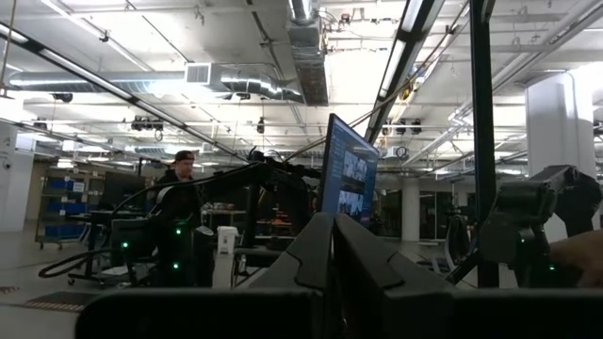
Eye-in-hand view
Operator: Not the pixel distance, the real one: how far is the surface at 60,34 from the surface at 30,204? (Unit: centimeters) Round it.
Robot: Roughly 333 centimetres.
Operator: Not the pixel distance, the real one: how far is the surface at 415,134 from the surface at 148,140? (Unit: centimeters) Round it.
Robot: Roughly 466 centimetres.
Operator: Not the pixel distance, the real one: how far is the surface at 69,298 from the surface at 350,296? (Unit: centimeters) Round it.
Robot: Roughly 429 centimetres.
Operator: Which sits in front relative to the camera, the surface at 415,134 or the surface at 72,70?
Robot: The surface at 72,70.
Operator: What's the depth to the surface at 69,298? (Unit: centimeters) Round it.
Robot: Roughly 326 centimetres.
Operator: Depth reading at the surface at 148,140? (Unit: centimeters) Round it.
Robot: Roughly 538 centimetres.
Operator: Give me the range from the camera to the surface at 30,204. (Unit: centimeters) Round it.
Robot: Roughly 507 centimetres.
